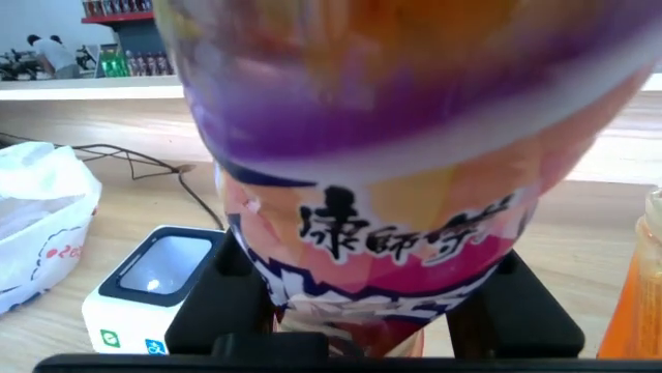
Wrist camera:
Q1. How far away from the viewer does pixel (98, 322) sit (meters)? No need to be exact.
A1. Around 0.27 m

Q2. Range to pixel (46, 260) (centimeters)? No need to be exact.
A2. Around 37 cm

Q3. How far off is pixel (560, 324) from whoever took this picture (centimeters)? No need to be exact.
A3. Around 7 cm

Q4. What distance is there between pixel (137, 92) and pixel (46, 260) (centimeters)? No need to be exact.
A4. Around 29 cm

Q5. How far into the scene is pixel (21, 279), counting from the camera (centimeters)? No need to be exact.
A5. Around 35 cm

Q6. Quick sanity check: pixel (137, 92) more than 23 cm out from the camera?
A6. Yes

